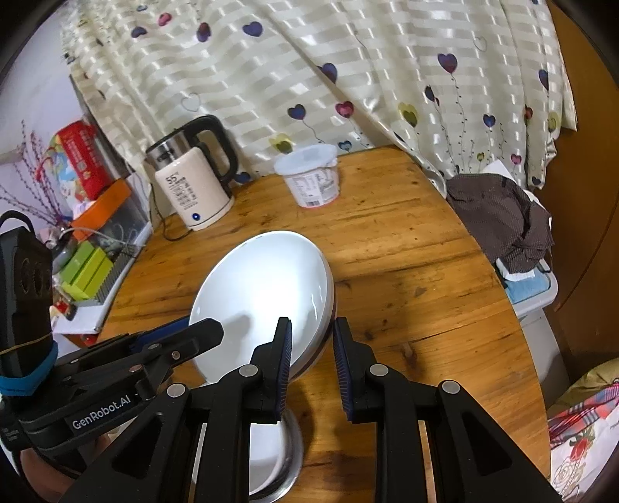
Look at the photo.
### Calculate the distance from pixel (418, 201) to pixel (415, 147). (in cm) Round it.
around 33 cm

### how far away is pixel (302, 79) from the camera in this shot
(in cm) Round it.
around 47 cm

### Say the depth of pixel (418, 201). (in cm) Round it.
around 36 cm

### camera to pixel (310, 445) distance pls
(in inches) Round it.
around 7 in

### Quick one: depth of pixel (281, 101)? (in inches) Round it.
around 20 in

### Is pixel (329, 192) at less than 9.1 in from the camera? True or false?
false

